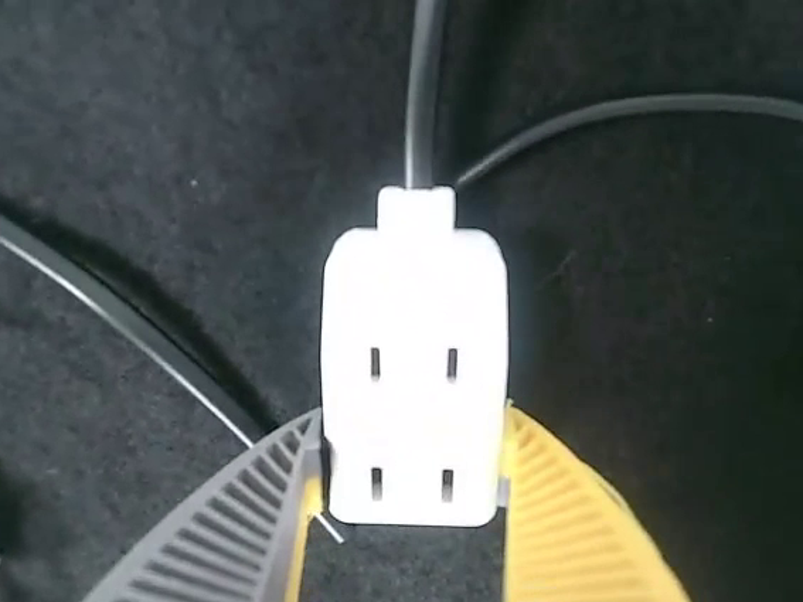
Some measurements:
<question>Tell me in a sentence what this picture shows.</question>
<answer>A white two-outlet power block on a cord sits between the gray and yellow fingers of my gripper, above a dark surface.</answer>
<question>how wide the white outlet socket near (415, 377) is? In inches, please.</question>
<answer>1.1</answer>
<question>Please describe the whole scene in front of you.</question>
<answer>My ribbed gripper fingers, one gray and one yellow, are on either side of a white outlet block with two pairs of slots. Dark cords run across the view, including one leading up from the top of the block. The background is a dark, textured surface.</answer>
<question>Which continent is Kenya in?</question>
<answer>Kenya is in Africa.</answer>
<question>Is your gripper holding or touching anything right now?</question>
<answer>Yes, it appears to be gripping a white power outlet block.</answer>
